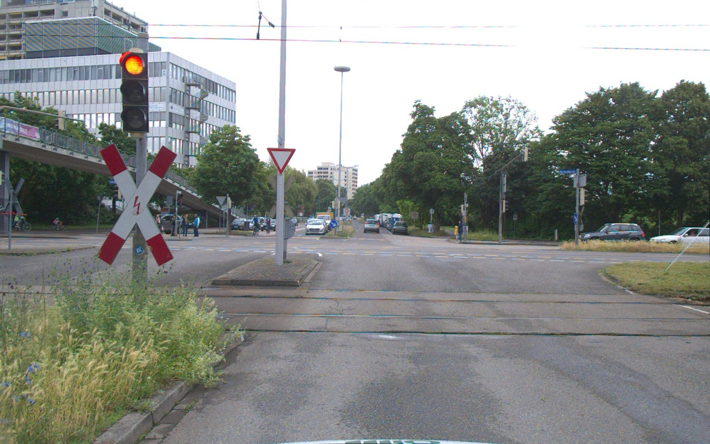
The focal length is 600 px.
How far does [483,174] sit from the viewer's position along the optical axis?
69648mm

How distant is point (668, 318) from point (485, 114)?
58.2 m

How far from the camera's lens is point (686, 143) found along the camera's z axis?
5379 cm

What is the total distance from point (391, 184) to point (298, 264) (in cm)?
5061

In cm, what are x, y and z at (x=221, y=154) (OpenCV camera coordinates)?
(-1177, -518, 5049)

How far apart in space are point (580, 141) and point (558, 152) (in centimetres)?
351

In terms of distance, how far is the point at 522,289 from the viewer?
1374cm

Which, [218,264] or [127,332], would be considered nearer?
[127,332]

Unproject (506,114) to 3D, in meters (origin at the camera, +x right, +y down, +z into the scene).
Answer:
(16.38, -11.16, 67.30)

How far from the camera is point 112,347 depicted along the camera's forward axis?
15.3ft

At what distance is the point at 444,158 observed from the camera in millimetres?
65417

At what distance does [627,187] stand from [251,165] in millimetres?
31860

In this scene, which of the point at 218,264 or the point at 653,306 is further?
the point at 218,264

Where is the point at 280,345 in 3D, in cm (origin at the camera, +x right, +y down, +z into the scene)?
(-97, 145, 717)

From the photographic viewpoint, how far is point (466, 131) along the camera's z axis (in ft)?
217

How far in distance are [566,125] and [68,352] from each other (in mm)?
55557

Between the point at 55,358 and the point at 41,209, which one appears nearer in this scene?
the point at 55,358

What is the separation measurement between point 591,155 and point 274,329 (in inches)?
2093

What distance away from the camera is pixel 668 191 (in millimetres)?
50766

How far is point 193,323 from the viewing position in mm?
6269

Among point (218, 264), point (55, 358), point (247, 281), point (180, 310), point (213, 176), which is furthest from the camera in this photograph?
point (213, 176)

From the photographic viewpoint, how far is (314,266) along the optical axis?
17.2 metres

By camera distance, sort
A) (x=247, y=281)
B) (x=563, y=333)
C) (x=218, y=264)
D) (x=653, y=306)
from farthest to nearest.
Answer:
(x=218, y=264), (x=247, y=281), (x=653, y=306), (x=563, y=333)
